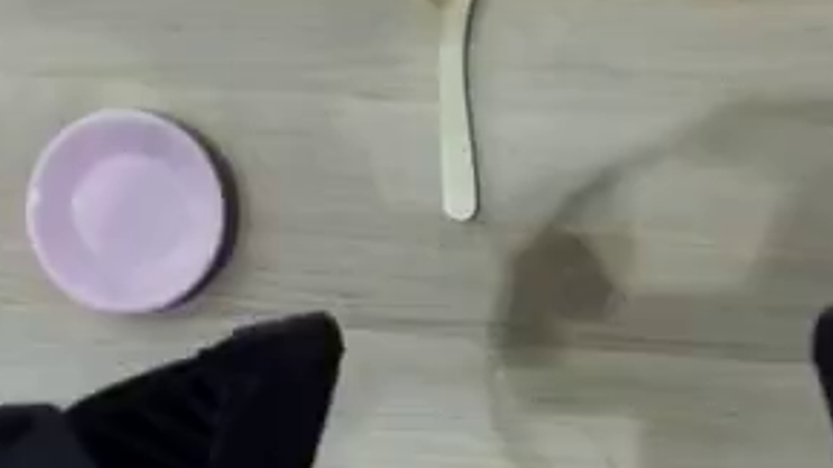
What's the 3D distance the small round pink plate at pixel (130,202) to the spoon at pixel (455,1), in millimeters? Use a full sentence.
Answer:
As the crow flies, the small round pink plate at pixel (130,202) to the spoon at pixel (455,1) is 150 mm.
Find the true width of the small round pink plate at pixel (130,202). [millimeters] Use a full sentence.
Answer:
Width-wise, the small round pink plate at pixel (130,202) comes in at 80 mm.
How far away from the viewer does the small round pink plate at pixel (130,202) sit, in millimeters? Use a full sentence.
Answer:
The z-distance from the camera to the small round pink plate at pixel (130,202) is 412 mm.
